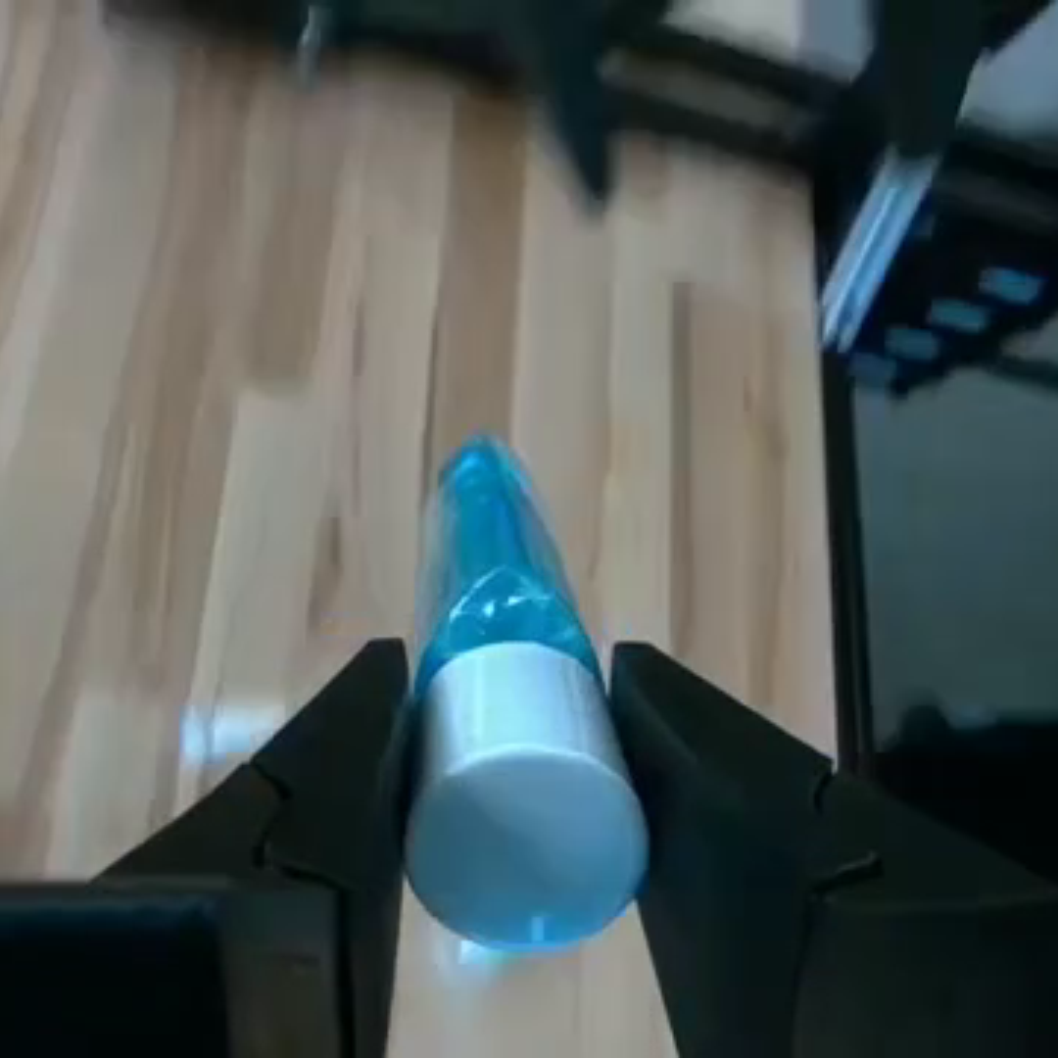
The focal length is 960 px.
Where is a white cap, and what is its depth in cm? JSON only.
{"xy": [527, 841], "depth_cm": 8.5}
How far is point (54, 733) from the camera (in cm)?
37.3
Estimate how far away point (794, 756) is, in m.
0.077
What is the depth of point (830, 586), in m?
0.497
